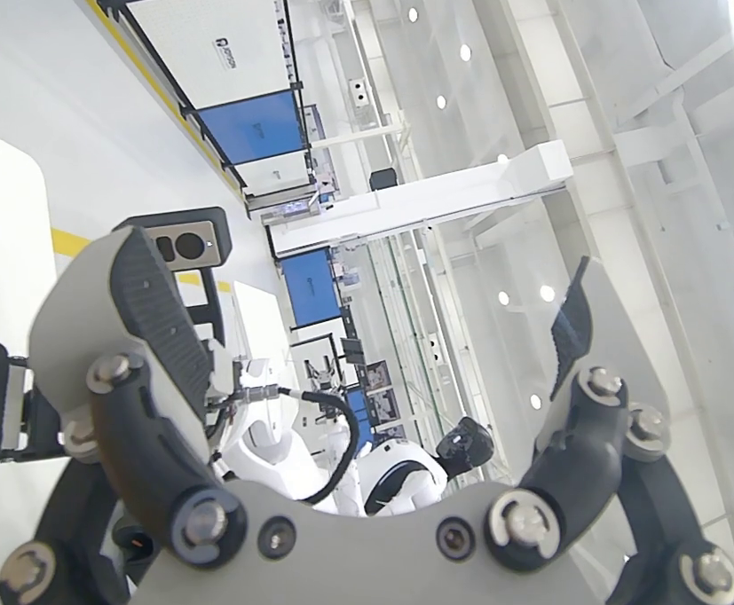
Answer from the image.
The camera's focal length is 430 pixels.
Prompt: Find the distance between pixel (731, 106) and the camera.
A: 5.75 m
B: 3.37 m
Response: B

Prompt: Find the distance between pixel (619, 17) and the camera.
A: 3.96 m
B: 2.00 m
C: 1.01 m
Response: A

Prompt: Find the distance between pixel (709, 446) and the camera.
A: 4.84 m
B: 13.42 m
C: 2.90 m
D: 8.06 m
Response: A

